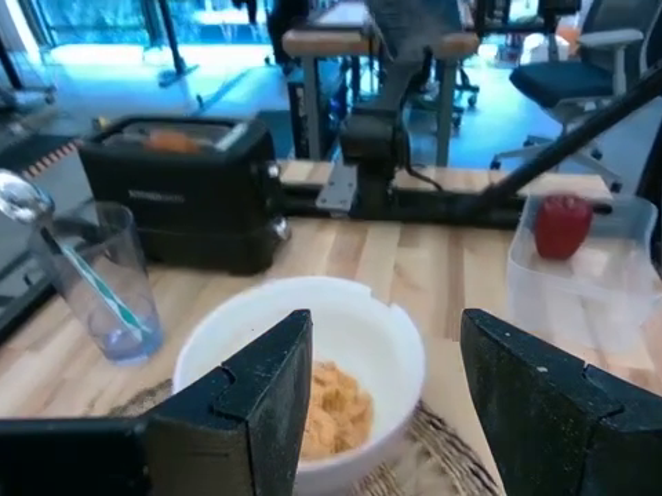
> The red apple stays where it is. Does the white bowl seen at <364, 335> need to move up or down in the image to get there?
up
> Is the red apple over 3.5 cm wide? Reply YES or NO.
YES
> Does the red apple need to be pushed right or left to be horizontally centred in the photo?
left
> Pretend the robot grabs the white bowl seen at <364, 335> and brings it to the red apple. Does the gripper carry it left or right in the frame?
right
